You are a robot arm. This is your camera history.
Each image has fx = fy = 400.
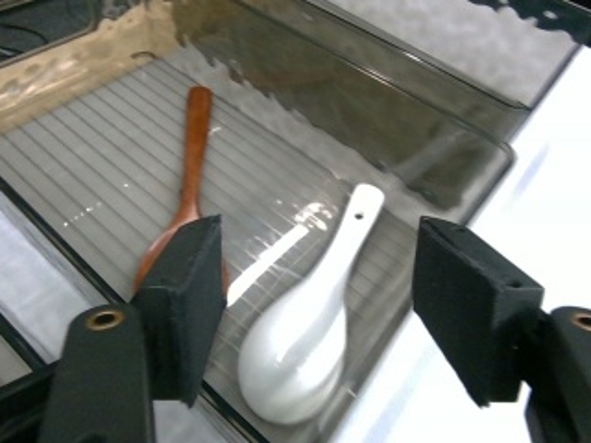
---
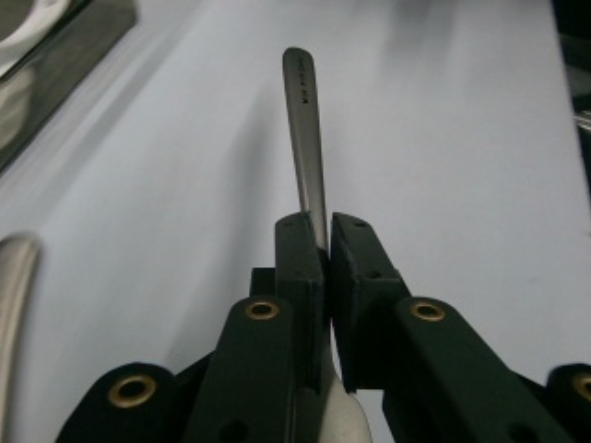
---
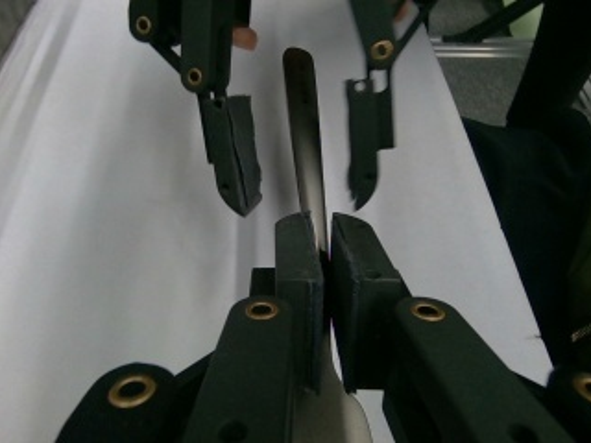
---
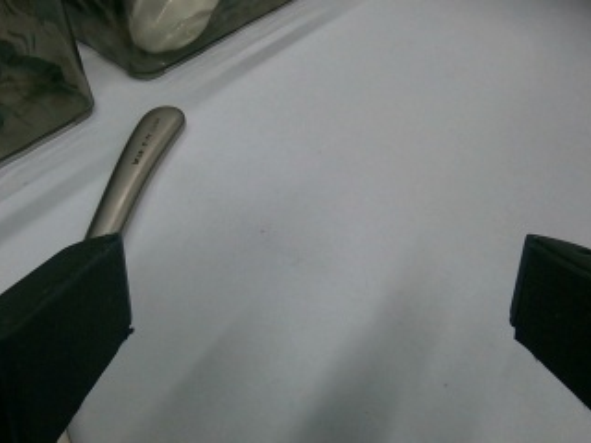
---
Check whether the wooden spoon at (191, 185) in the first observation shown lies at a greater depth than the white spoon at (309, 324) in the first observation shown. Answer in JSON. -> {"value": true}
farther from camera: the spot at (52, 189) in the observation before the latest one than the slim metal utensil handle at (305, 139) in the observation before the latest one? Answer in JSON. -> {"value": true}
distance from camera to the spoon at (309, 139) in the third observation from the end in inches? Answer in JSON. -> {"value_in": 4.9}
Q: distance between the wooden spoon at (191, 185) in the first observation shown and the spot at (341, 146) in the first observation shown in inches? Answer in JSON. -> {"value_in": 3.7}
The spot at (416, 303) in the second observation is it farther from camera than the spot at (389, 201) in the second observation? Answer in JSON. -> {"value": false}
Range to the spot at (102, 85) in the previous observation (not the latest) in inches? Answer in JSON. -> {"value_in": 9.0}
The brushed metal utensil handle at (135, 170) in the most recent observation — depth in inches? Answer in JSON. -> {"value_in": 6.1}
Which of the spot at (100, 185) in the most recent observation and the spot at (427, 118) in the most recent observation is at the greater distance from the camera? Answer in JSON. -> {"value": "spot at (427, 118) in the most recent observation"}
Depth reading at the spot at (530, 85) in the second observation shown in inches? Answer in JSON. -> {"value_in": 9.7}
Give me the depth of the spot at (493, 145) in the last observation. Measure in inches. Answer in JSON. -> {"value_in": 8.0}
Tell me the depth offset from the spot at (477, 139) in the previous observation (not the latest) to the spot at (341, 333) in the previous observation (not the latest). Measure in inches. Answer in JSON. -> {"value_in": -8.7}
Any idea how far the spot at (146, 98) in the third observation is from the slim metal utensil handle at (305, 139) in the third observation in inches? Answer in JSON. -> {"value_in": 5.4}
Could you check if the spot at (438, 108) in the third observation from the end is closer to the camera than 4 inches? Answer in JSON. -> {"value": false}
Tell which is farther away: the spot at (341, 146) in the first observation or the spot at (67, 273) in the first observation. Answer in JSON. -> {"value": "spot at (341, 146) in the first observation"}
